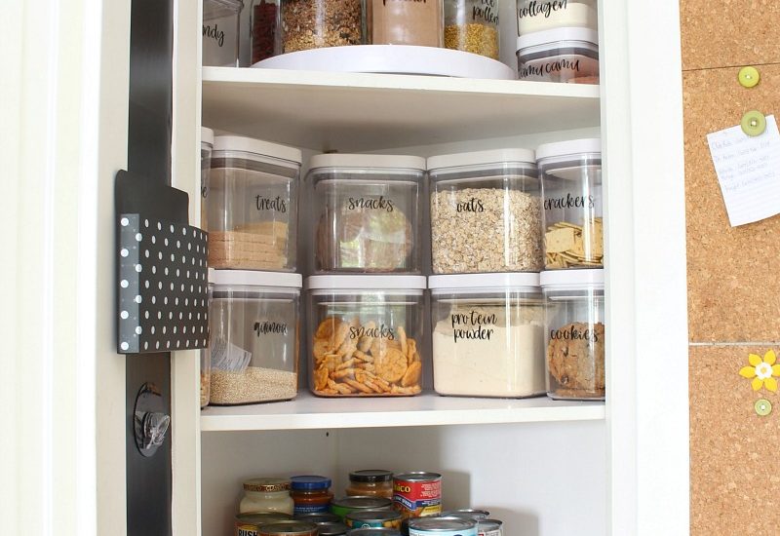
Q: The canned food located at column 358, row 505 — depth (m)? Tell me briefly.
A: Roughly 1.78 m from the viewpoint.
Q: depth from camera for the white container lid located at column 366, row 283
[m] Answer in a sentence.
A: That's 1.74 m.
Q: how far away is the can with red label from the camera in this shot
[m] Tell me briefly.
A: Looks like 1.79 m.
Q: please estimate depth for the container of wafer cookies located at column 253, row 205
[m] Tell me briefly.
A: 1.69 m.
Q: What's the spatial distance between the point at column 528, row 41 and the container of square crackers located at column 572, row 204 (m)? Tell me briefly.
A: Best guess: 0.23 m.
